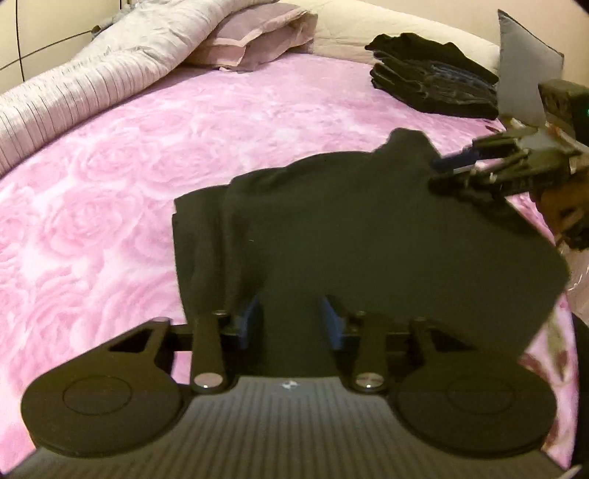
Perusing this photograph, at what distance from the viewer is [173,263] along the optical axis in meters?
0.20

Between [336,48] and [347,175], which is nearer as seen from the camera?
[347,175]

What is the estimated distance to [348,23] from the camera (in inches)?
30.00

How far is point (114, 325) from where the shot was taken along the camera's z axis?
0.517 feet

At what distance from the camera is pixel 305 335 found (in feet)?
0.47

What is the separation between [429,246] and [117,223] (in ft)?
0.89

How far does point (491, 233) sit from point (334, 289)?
0.14m

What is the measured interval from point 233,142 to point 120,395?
1.122ft

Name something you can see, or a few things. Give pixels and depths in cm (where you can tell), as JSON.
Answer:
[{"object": "black garment", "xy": [331, 228], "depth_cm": 19.2}, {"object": "pink rose-print bed", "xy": [129, 147], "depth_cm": 33.2}, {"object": "grey cushion", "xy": [526, 63]}]

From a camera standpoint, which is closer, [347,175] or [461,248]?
[461,248]

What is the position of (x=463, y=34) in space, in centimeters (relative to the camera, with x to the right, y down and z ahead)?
(61.8, -71.9, 63.4)

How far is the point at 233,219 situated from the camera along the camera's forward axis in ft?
0.63

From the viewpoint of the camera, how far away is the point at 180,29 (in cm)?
49.8

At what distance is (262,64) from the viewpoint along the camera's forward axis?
27.26 inches

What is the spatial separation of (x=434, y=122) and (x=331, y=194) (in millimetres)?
414

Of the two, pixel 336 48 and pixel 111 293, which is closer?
pixel 111 293

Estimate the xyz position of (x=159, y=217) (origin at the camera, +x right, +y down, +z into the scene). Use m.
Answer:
(-0.123, -0.017, 0.240)

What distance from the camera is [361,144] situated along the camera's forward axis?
14.04 inches
